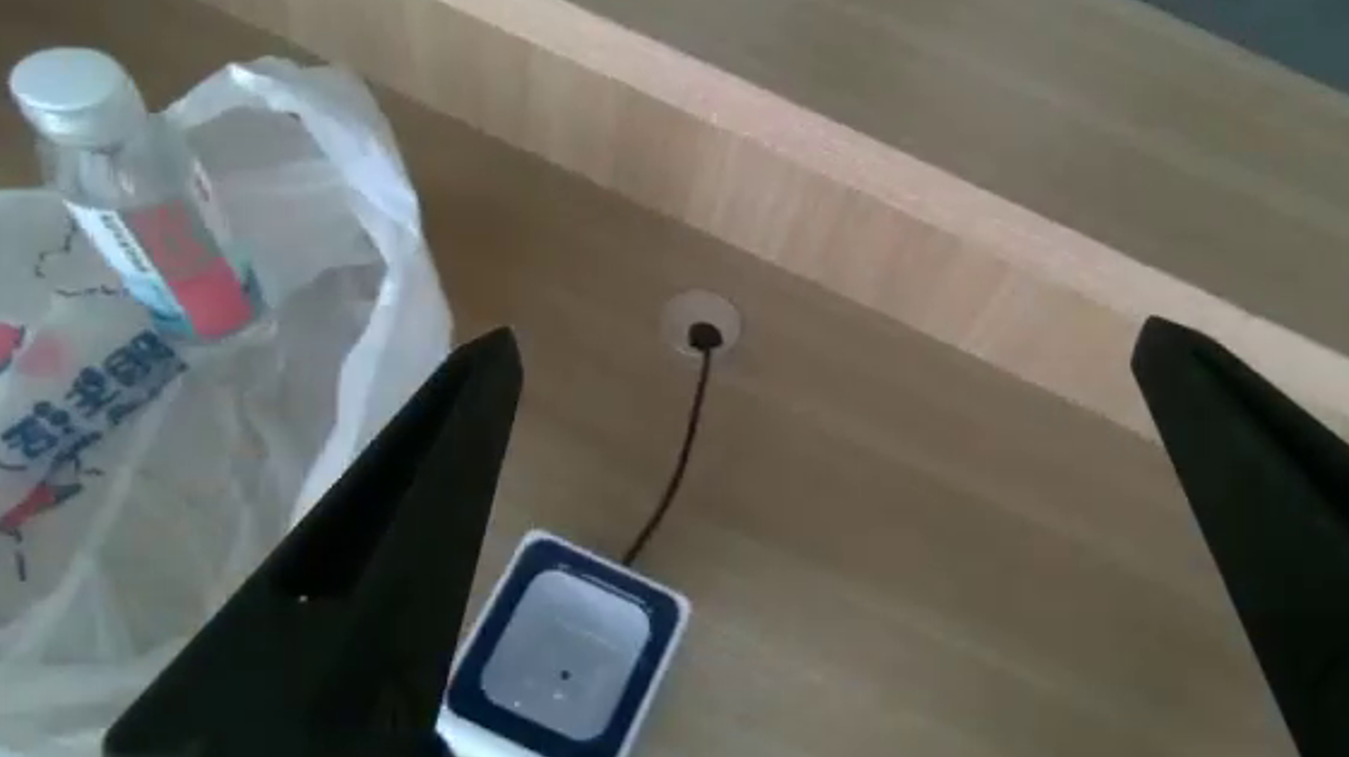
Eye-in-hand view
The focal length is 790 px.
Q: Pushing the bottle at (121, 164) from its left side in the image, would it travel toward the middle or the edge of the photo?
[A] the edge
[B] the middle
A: B
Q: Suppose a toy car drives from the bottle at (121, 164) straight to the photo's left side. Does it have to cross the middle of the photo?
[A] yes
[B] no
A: B
